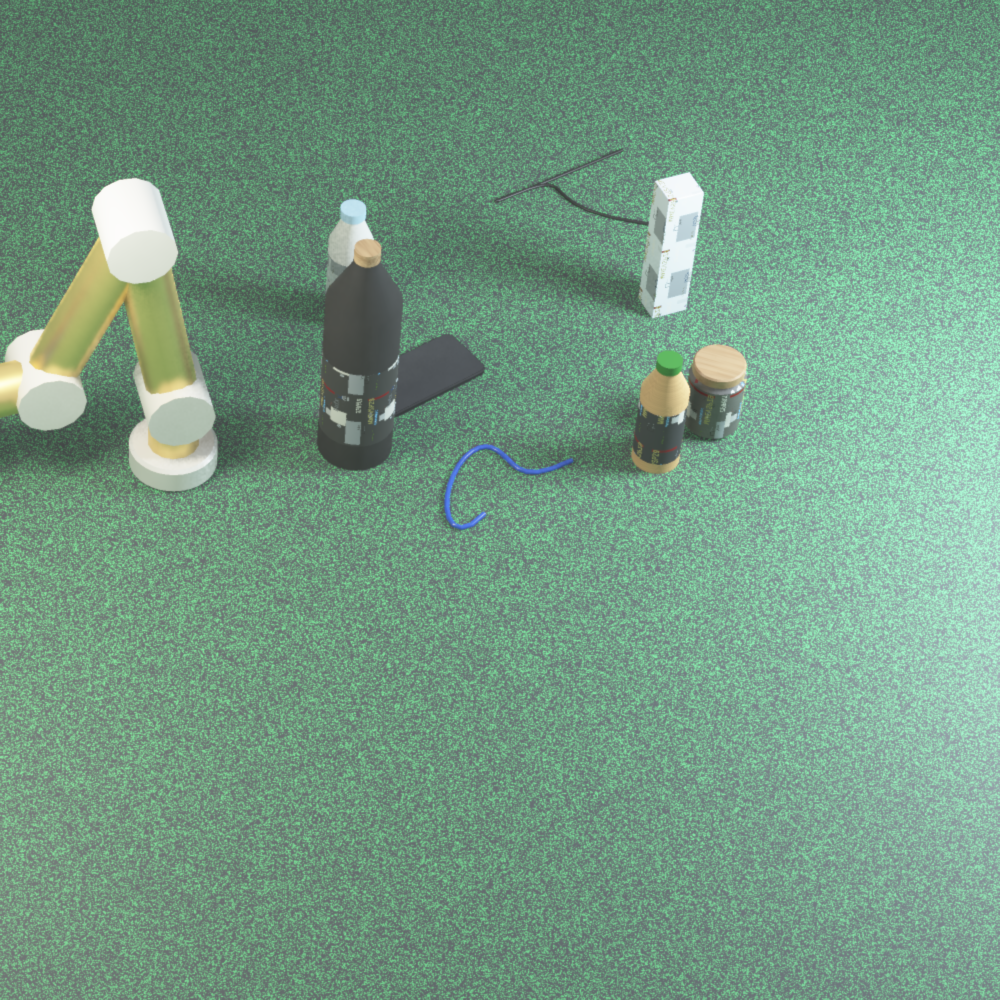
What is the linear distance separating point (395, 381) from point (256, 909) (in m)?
0.69

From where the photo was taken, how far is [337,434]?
14.144 feet

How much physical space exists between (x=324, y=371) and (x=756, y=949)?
0.85 m

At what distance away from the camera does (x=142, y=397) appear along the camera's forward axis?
13.913 ft

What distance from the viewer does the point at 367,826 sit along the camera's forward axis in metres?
3.99

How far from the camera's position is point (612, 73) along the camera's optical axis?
4877 millimetres

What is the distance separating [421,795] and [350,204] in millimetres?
775

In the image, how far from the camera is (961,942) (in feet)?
12.92

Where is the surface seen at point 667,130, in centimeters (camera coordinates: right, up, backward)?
(21.5, 47.4, -480.6)

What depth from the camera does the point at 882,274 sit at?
464.8 centimetres

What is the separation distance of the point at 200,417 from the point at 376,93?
2.441ft

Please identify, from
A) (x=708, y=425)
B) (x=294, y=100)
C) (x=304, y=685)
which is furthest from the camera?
(x=294, y=100)

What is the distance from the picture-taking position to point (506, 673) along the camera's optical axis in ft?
13.62

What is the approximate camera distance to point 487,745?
13.373 feet

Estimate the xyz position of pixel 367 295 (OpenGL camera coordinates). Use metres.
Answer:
(-0.148, 0.228, -4.168)

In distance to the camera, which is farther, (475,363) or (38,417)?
(475,363)

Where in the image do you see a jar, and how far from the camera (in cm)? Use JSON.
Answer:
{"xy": [716, 391], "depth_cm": 436.6}

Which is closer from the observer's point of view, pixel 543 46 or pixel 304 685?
pixel 304 685
